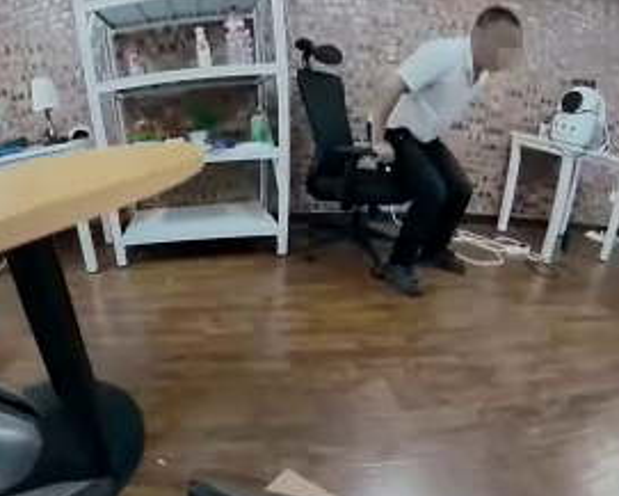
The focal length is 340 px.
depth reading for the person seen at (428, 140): 1.8 metres
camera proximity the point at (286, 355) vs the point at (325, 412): the point at (325, 412)
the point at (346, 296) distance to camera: 1.7 metres
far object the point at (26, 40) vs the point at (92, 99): the point at (26, 40)
